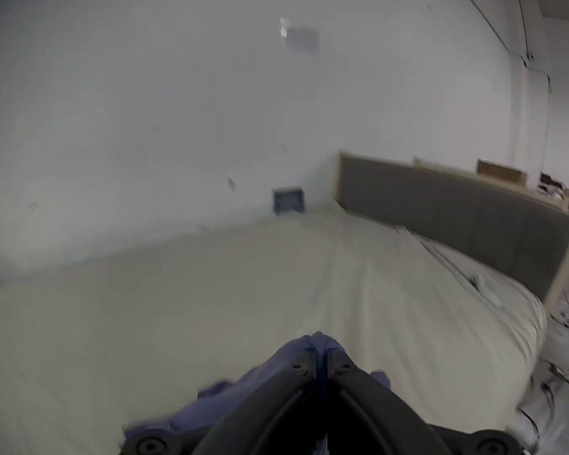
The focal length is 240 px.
checking depth order, the point at 187,65 or the point at 323,102 nearer the camera?
the point at 187,65
Find the distance between the point at 342,226 and the camera.
100.3 cm
What's the camera's distance to the point at 338,122?
127.1 cm
Tell me how far it is between the point at 467,73 and the point at 323,102.
198.9 cm
I need the depth offset of the point at 467,73 relative to the point at 170,391, please.
135.1 cm
